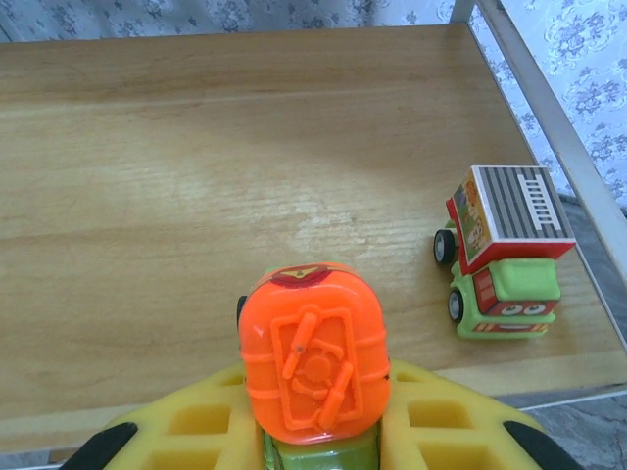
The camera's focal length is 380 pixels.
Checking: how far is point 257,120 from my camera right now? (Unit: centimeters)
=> 18.0
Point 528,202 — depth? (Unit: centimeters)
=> 11.7
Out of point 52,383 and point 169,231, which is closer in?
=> point 52,383
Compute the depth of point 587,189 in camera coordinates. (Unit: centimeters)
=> 13.5
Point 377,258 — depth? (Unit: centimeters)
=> 14.6
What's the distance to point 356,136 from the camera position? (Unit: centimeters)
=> 17.7
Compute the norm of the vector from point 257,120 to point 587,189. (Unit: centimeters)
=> 13.7
